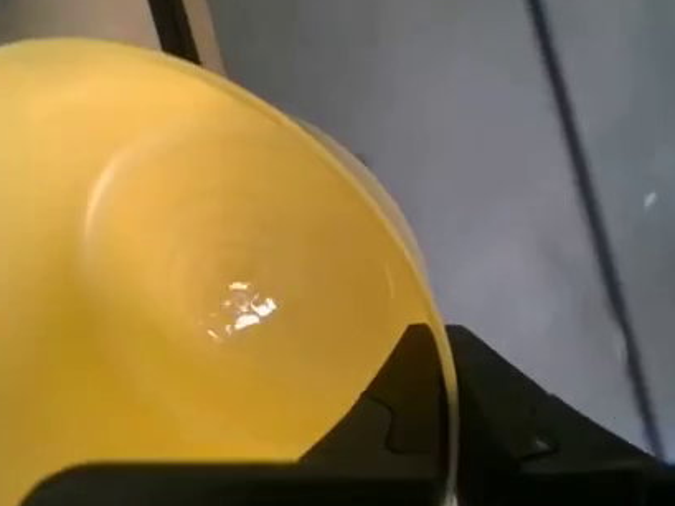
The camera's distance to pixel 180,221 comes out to 0.144 m.
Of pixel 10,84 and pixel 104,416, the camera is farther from pixel 104,416.
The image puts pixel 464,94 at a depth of 1.497 m.
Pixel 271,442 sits 0.147 m from the camera.
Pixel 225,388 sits 0.153 m from the camera.
